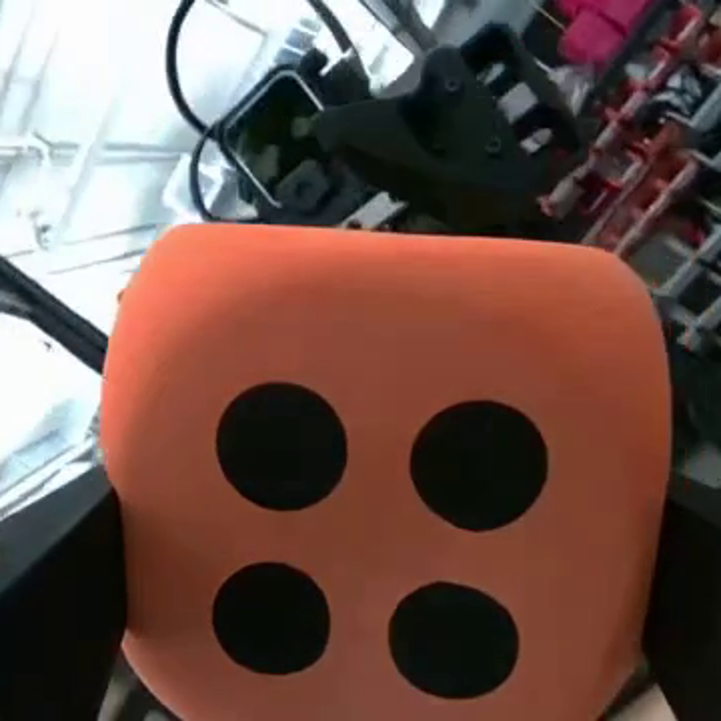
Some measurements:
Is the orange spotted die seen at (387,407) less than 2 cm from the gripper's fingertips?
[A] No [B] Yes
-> A
